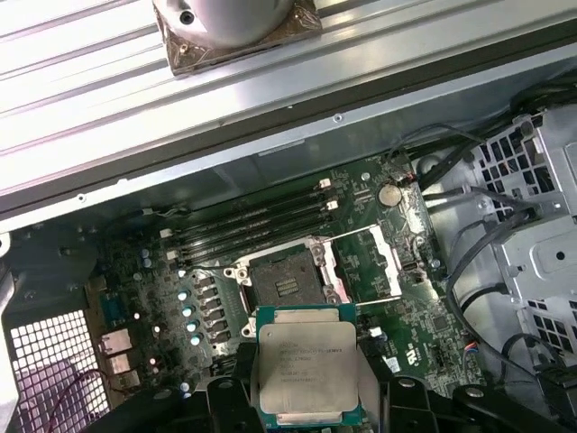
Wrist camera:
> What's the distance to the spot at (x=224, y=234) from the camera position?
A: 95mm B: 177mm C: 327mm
C
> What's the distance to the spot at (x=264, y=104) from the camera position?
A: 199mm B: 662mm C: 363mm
C
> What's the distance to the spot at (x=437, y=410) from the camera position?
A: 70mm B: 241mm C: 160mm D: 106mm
D
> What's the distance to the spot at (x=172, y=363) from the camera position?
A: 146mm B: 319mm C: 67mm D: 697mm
B
